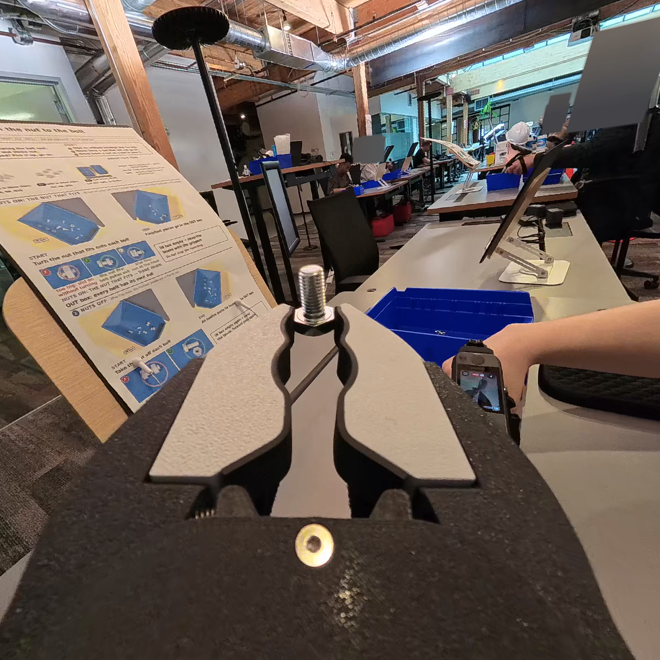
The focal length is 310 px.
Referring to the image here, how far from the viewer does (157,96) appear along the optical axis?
4392 millimetres

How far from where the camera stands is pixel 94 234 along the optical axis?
0.372 metres

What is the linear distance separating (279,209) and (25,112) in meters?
3.821

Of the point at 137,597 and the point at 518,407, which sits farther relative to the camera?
the point at 518,407

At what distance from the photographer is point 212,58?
175.57 inches

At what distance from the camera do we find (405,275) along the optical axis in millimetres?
1221

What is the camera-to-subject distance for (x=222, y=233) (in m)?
0.516

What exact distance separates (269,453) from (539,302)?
0.908 metres

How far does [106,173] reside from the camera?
1.393ft

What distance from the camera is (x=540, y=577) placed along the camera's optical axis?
5.1 centimetres

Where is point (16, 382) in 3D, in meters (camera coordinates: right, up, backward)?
(-2.713, -0.455, -2.574)

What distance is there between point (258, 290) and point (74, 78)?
4.344 meters

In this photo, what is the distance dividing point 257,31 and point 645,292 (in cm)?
487.1

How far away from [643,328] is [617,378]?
19.4 centimetres

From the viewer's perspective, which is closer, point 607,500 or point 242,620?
point 242,620

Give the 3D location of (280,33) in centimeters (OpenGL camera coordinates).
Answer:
(-68.4, 402.2, -414.9)

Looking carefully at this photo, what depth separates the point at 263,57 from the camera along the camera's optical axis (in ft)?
13.727

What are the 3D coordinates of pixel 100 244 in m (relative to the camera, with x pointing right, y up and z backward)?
(-0.285, 0.105, -0.373)

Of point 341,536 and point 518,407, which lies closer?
point 341,536

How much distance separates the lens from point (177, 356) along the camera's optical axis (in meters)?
0.409

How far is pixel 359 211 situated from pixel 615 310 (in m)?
1.611
